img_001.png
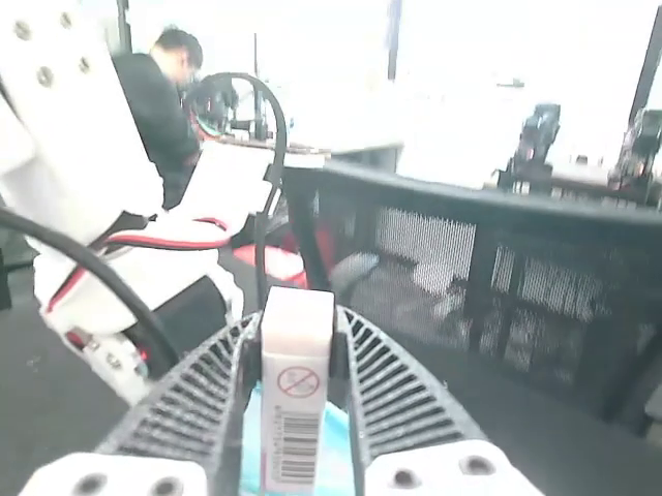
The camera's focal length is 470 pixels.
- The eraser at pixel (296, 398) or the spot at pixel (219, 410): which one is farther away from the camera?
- The eraser at pixel (296, 398).
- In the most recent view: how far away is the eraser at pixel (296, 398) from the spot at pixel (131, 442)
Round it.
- 2 inches.
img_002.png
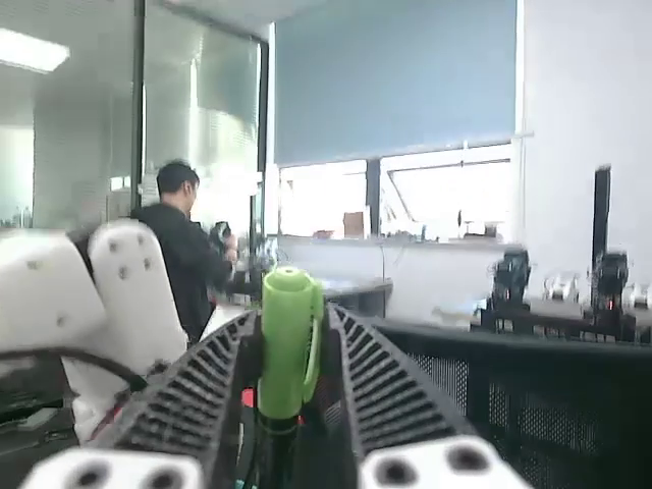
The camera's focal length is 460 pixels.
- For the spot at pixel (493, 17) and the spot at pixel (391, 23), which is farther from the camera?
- The spot at pixel (391, 23).
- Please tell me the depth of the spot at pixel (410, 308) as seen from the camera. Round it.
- 107 inches.
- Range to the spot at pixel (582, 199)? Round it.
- 81 inches.
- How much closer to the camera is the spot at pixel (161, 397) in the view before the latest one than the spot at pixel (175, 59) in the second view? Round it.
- 116 inches.
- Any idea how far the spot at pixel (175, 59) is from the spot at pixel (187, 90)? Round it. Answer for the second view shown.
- 8 inches.
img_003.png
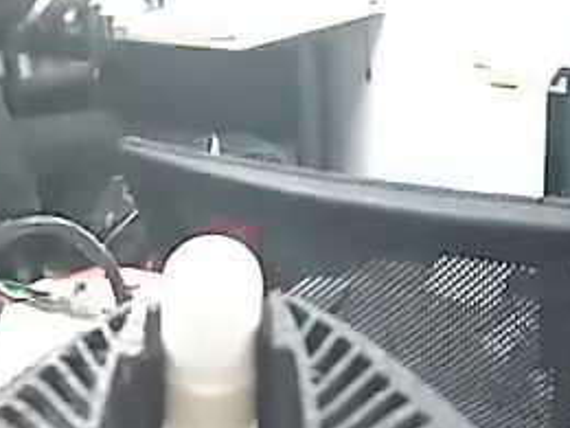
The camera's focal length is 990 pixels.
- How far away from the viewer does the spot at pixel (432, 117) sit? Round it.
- 94 inches.
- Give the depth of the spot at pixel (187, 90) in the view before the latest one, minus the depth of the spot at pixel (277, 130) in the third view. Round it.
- 28 inches.
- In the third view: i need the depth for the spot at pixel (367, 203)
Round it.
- 23 inches.
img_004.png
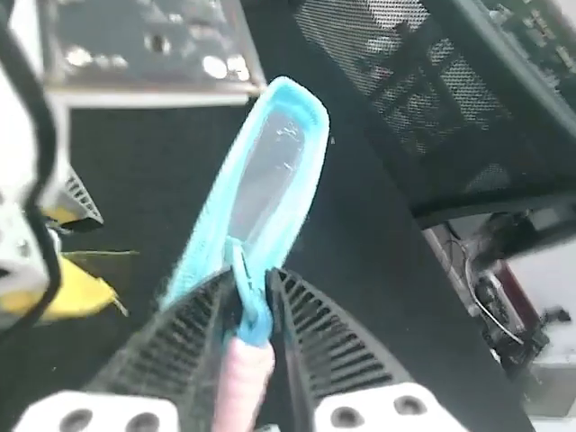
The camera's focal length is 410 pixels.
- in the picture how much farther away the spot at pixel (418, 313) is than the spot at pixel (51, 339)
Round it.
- 6 inches.
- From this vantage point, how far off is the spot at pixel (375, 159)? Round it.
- 20 inches.
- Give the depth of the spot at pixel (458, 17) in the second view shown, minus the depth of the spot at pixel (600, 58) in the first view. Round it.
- 27 inches.
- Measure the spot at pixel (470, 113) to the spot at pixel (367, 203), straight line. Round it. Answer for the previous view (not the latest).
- 71 inches.
